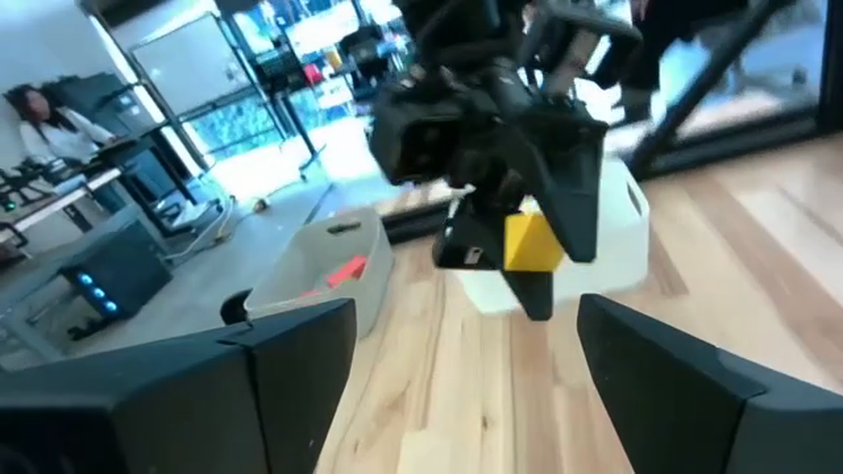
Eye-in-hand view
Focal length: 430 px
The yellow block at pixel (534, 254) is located 14 cm from the end effector's fingertips.
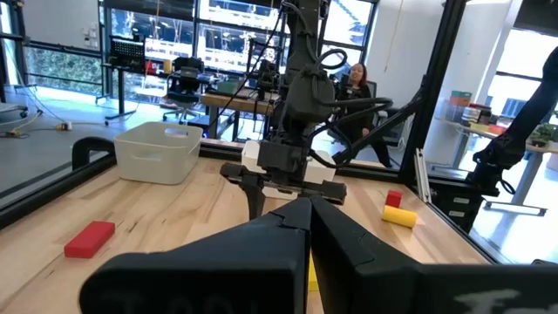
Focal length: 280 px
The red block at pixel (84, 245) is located 36 cm from the end effector's fingertips.
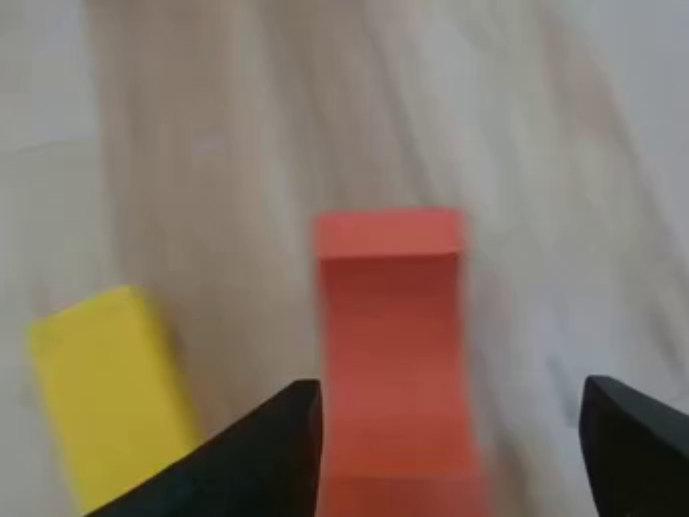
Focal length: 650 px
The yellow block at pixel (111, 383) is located 7 cm from the end effector's fingertips.
